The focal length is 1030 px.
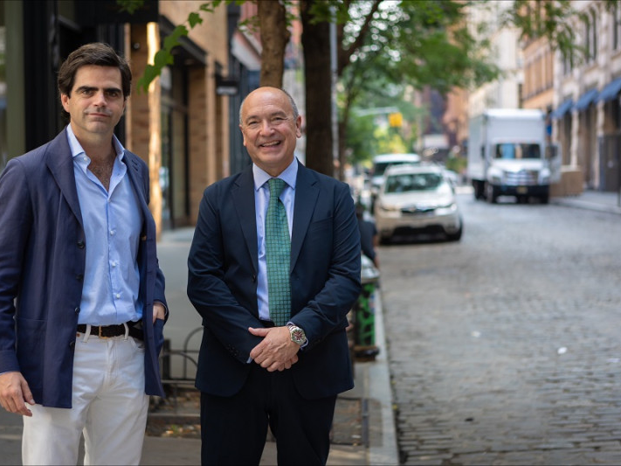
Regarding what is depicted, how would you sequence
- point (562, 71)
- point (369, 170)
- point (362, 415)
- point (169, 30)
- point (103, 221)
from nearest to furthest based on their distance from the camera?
point (103, 221) → point (362, 415) → point (169, 30) → point (369, 170) → point (562, 71)

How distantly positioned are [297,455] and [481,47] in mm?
29968

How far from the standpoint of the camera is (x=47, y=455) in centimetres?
338

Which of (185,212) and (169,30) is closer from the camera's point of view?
(169,30)

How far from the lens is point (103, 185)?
11.5 ft

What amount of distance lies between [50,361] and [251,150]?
1101 mm

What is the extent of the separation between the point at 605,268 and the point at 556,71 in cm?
4529

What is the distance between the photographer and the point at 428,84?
113ft

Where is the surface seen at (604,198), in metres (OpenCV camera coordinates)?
(11.38, -1.35, 39.98)

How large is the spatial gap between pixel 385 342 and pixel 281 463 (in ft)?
22.5

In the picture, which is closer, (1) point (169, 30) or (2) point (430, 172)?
(1) point (169, 30)

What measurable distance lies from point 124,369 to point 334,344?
2.82ft

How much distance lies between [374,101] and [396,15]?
1489 inches

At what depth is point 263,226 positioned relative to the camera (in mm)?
3856

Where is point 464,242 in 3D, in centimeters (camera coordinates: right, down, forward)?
(342, 21, 2296)

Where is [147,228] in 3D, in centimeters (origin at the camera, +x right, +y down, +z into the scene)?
(-57, -2, 361)

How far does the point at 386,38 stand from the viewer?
25492 mm

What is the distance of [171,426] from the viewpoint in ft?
22.2

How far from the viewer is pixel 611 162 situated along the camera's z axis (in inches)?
1759

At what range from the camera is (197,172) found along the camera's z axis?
83.7 ft

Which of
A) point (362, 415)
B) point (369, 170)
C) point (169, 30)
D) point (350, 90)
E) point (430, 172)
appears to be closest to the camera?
point (362, 415)

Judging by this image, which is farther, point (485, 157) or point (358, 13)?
point (485, 157)

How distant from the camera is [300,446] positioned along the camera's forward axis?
394cm
